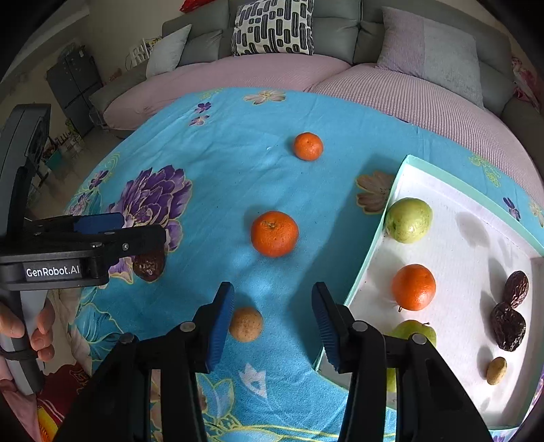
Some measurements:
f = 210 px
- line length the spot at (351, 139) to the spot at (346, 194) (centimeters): 10.4
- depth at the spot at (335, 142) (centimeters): 24.7
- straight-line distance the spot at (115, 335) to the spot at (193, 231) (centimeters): 13.9
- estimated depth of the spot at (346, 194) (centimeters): 20.1
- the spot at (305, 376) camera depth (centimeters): 12.2
